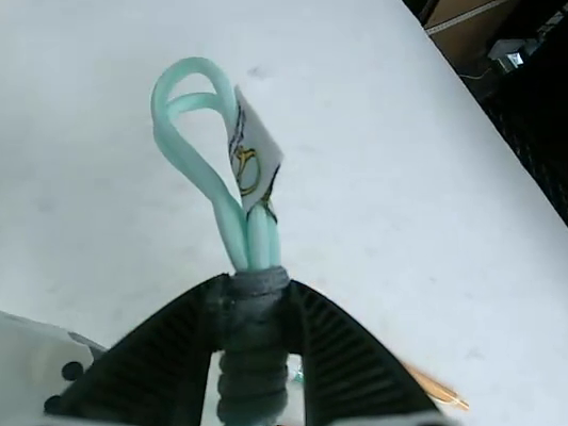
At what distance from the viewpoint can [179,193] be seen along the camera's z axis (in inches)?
14.71

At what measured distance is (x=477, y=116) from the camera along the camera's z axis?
1.613 ft

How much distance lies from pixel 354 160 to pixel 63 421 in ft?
1.240

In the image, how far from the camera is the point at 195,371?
0.327ft

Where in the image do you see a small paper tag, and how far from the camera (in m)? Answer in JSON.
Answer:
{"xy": [255, 160], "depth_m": 0.131}

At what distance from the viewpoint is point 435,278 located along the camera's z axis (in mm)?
414

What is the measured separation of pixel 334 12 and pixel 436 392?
1.199 feet

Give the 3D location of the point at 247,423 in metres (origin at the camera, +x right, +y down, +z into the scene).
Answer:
(-0.010, 0.055, 0.126)

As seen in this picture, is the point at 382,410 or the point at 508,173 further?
the point at 508,173

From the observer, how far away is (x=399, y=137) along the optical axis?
456mm

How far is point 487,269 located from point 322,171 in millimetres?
171

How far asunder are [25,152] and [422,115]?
351mm

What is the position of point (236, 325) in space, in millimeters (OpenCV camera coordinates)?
(-13, 29, 125)

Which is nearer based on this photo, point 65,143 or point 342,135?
point 65,143

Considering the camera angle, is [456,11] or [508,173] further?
[456,11]

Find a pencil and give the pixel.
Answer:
[435,388]

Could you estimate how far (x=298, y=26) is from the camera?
0.469 meters

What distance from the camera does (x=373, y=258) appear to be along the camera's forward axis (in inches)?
15.89

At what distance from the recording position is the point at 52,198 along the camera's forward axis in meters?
0.343
